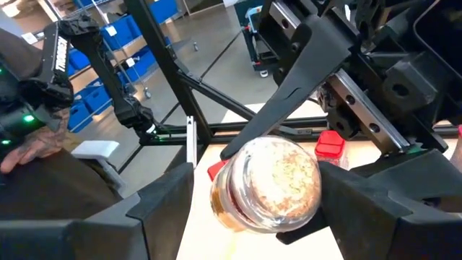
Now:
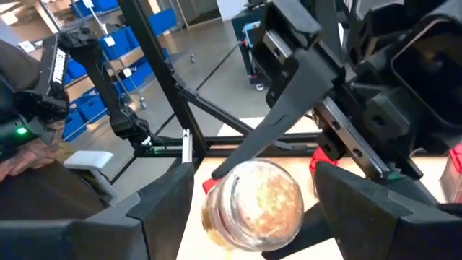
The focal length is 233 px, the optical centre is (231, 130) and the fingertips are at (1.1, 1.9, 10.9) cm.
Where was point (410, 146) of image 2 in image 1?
[433, 118]
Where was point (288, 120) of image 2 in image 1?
[301, 93]
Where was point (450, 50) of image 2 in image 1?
out of view
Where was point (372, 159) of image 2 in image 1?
[390, 133]
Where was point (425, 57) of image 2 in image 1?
[447, 19]
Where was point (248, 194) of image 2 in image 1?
[262, 171]
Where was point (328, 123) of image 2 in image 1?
[341, 98]
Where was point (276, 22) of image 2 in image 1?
out of view
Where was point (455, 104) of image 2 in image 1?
out of view
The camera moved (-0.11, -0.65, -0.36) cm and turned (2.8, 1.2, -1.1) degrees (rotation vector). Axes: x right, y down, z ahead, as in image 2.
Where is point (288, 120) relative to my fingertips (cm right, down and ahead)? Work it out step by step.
In image 1: (301, 93)
Lens distortion: small
With the camera's turn undone = (301, 93) rotated by (-2.8, -1.2, 1.1) degrees = (296, 106)
Disparity in y = 106 − 120 = -14 px
Pixels from centre = 106 − 130 = -24 px
Depth = (focal length × move down − pixels from centre × move ahead) ÷ disparity = (233 × (-0.65) − (-24) × (-0.36)) ÷ (-14) = (-151.45 − 8.64) ÷ (-14) = -160.09 ÷ (-14) = 11.4 cm
Right of the camera = (x − centre x) × depth ÷ focal length = (288 − 231) × 11.4 ÷ 233 = 2.8 cm
Down from the camera = (y − centre y) × depth ÷ focal length = (120 − 130) × 11.4 ÷ 233 = -0.5 cm
From the fingertips = (right, down, depth) − fingertips = (2.8, -0.5, 11.4) − (1.1, 1.9, 10.9) = (1.7, -2.4, 0.5) cm
Between the fingers? no
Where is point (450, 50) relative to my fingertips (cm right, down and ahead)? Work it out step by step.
In image 1: out of view, so can't triangulate
Estimated depth ≈ 9.6 cm
Right of the camera ≈ 9.2 cm
Down from the camera ≈ -3.3 cm
From the fingertips = (right, down, depth) − fingertips = (9.2, -3.3, 9.6) − (1.1, 1.9, 10.9) = (8.1, -5.2, -1.3) cm
Between the fingers? no
